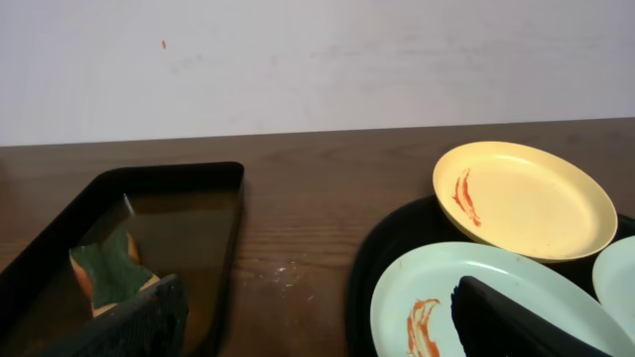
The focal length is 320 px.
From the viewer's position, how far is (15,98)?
0.542 metres

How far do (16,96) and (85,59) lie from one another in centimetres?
14.3

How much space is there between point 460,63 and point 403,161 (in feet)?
0.704

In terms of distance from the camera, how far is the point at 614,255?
0.290m

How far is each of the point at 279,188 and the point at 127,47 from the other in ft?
1.153

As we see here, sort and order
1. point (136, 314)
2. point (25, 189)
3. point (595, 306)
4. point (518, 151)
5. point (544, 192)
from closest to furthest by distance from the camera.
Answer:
point (136, 314) < point (595, 306) < point (544, 192) < point (518, 151) < point (25, 189)

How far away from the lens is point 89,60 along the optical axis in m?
0.524

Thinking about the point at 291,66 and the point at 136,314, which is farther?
the point at 291,66

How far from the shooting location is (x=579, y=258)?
290 millimetres

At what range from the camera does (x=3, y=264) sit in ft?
1.090

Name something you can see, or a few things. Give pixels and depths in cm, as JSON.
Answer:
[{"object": "sponge", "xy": [106, 270], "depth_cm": 28.9}, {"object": "rectangular tray", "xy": [169, 174], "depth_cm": 42.2}]

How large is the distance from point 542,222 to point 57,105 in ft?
2.460

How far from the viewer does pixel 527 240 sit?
0.326 metres

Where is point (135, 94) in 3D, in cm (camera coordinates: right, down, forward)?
(-32.3, -14.8, 56.0)

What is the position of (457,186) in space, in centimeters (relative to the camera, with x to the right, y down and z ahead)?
(16.5, 0.9, 38.4)

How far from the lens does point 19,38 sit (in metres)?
0.495

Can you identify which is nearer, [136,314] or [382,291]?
[136,314]

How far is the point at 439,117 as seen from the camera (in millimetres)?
609
